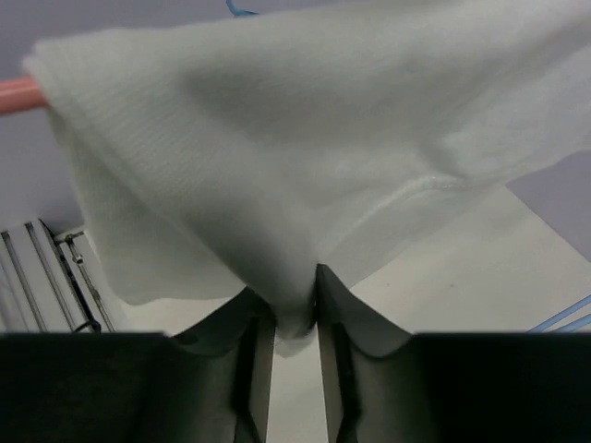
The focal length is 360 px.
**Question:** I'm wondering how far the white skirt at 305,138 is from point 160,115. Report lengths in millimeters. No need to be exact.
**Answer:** Approximately 54 mm.

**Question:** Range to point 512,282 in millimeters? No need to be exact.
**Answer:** Approximately 600 mm.

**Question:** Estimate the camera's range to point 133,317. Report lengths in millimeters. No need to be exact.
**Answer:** Approximately 469 mm.

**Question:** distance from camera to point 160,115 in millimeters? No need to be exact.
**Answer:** Approximately 92 mm.

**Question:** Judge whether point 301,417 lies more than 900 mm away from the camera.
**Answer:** No.

